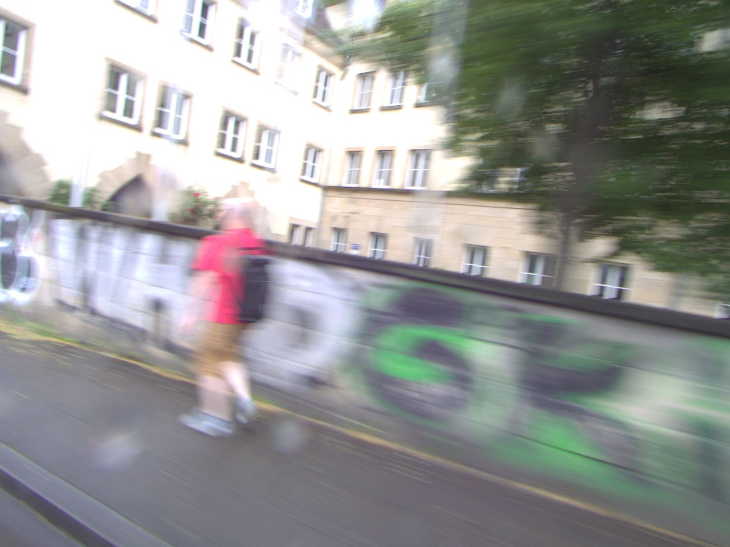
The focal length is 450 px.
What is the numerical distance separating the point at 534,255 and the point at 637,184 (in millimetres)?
14108

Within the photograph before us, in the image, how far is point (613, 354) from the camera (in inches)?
111

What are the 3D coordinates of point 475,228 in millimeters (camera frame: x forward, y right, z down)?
(18458, 4574, -1801)

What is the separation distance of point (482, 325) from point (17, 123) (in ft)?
54.6

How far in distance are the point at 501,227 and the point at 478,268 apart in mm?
1886

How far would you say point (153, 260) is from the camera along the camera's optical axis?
5189 millimetres

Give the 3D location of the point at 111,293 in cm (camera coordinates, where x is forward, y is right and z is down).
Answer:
(553, -304, 23)

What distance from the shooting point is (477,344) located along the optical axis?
3.28 meters

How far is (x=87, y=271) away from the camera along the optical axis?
5.79 m

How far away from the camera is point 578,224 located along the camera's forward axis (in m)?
4.23

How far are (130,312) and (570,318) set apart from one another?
4.75 meters

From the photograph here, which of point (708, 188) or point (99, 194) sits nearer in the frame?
point (708, 188)

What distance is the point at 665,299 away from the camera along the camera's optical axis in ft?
45.7

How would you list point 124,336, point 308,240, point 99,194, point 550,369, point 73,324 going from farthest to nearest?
point 308,240
point 99,194
point 73,324
point 124,336
point 550,369

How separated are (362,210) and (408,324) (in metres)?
19.3

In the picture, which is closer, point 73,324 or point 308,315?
point 308,315

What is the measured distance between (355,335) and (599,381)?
72.8 inches

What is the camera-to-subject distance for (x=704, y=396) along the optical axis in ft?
8.46

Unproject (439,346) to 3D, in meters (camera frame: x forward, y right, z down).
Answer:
(3.45, 0.58, 0.55)

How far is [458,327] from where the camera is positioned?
333 centimetres

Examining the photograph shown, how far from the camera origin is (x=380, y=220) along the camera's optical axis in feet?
71.5

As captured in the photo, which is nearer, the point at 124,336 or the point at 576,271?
the point at 576,271

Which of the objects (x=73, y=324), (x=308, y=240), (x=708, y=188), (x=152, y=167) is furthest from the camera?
(x=308, y=240)
